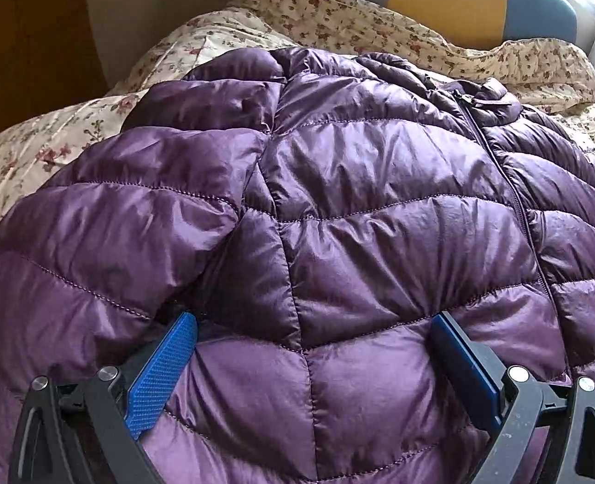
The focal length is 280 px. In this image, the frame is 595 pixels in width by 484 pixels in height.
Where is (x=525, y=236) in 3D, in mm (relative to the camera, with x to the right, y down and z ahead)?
(136, -3, 131)

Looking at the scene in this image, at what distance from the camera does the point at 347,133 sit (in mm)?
144

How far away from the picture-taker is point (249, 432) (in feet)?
0.235

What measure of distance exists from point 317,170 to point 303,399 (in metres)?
0.096

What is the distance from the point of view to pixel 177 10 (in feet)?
2.634

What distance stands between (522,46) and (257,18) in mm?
759

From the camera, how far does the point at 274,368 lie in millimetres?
84

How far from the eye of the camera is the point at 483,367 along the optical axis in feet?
0.218

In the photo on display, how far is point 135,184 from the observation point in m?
0.103

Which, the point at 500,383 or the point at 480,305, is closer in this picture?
the point at 500,383

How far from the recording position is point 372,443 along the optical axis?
0.228 ft

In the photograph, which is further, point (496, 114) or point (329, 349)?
point (496, 114)

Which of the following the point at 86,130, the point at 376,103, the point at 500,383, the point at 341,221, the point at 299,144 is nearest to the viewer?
the point at 500,383

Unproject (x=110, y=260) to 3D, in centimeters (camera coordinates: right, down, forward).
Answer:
(-6.3, 0.6, 8.2)

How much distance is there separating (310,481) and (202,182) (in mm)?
114

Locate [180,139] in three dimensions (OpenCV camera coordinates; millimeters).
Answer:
(-57, -49, 123)

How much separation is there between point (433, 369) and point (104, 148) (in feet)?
0.601

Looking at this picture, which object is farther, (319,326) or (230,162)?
(230,162)

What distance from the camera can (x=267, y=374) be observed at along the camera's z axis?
0.270 ft

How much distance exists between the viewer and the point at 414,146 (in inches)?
5.63

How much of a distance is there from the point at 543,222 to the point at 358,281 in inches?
5.57

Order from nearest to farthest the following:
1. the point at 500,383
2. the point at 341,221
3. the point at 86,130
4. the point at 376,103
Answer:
the point at 500,383 < the point at 341,221 < the point at 376,103 < the point at 86,130

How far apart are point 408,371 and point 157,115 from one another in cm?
17.6
